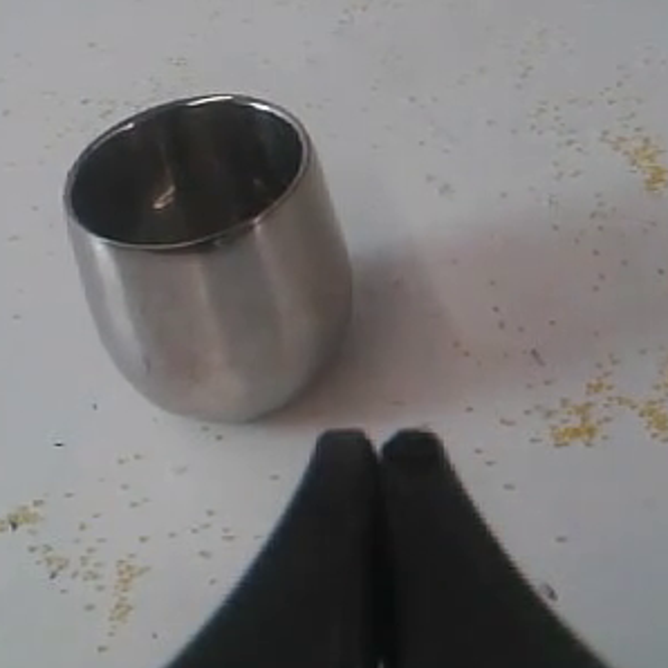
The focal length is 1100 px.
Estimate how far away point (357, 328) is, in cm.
34.2
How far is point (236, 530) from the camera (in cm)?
29.2
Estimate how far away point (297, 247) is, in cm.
28.3
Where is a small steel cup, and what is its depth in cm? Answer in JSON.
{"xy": [214, 265], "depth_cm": 27.0}
